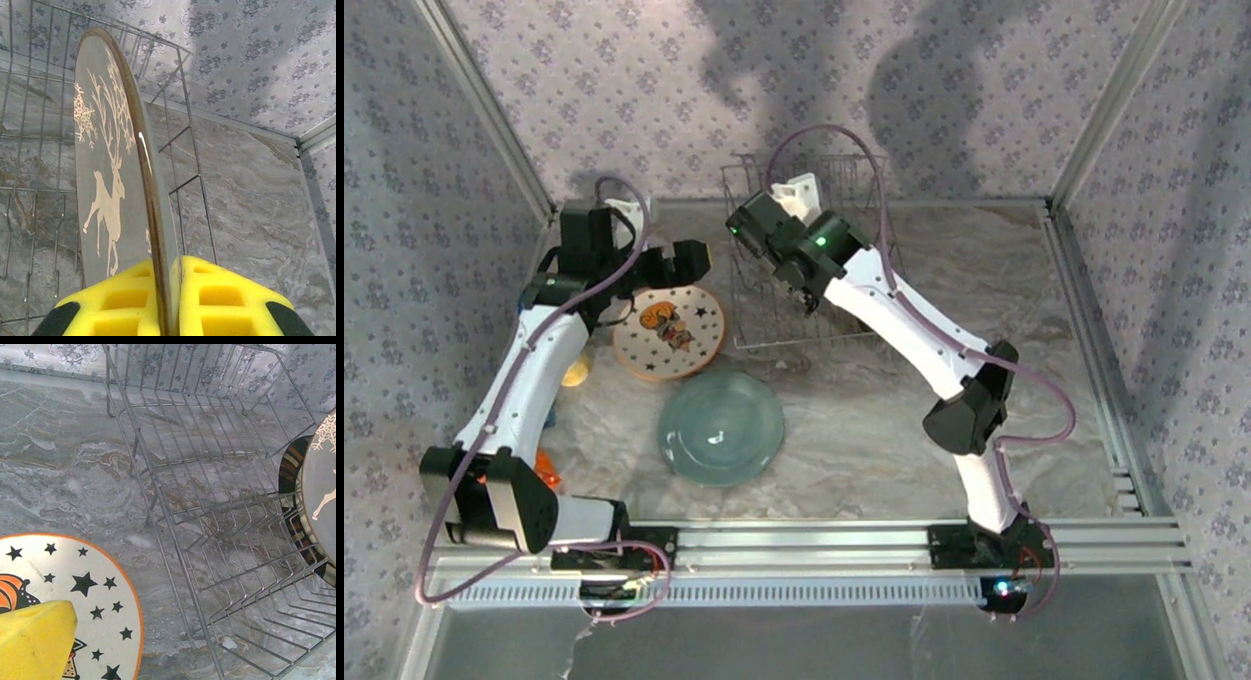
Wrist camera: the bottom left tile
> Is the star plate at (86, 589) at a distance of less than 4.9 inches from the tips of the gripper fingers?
no
